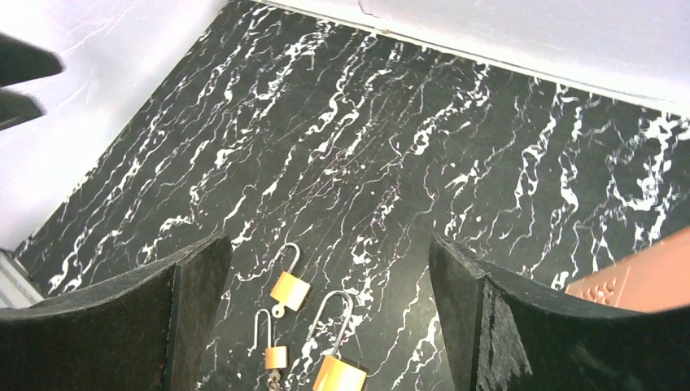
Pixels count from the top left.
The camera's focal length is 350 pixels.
depth check: point (194, 188) beyond the pinkish perforated crate seen at (643, 281)? (yes/no)
Yes
Estimate the distance that separates point (656, 237) and the pinkish perforated crate seen at (643, 281). Round it.
Best guess: 24 centimetres.
As seen in the photo, which lies farther from the camera: point (553, 74) or point (486, 320)?
It would be point (553, 74).
